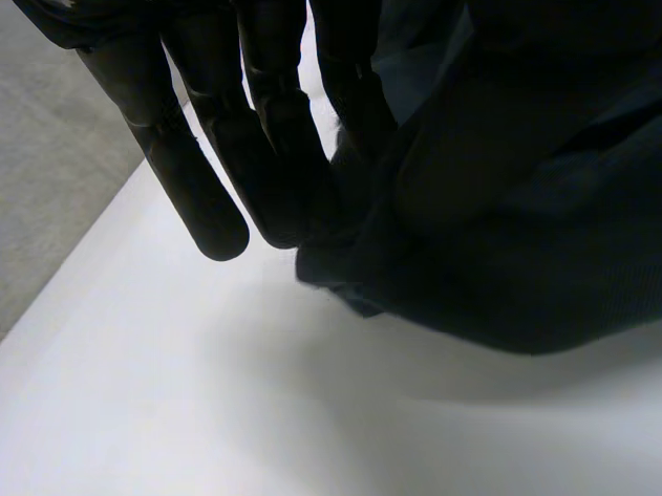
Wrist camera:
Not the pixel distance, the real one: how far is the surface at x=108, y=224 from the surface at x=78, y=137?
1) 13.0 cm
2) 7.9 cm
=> 1
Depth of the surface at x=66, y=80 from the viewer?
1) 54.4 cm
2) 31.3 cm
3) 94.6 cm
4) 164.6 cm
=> 1
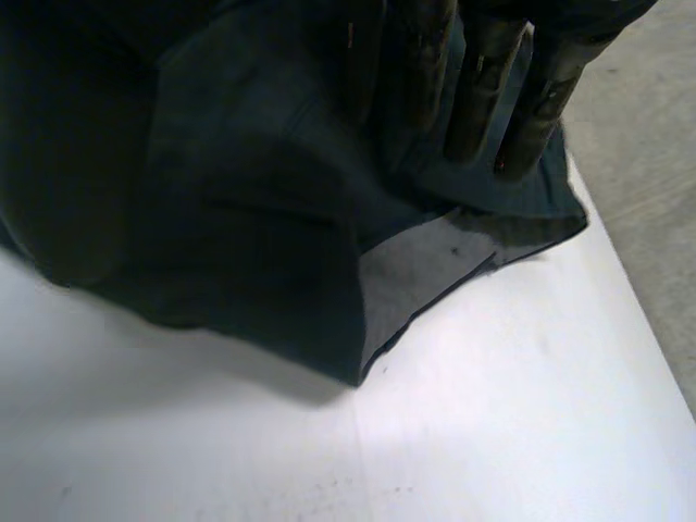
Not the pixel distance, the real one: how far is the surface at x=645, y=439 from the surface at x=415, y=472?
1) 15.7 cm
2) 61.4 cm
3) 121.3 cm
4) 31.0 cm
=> 4
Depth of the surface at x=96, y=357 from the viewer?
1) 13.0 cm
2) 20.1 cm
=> 1
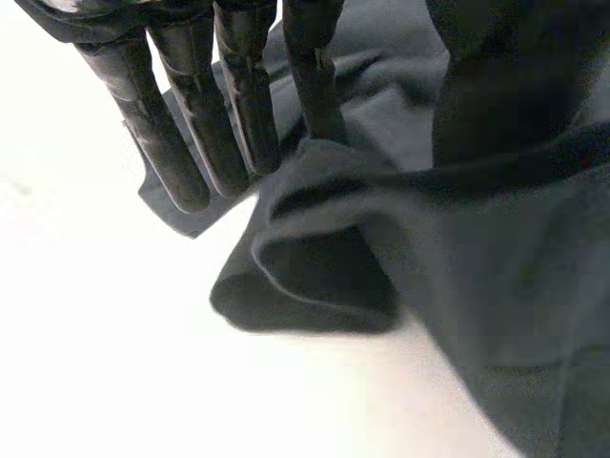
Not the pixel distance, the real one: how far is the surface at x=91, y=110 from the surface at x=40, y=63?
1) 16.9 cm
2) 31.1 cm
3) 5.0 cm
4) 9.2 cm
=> 4
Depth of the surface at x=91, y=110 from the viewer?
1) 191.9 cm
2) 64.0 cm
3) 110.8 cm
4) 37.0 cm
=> 2
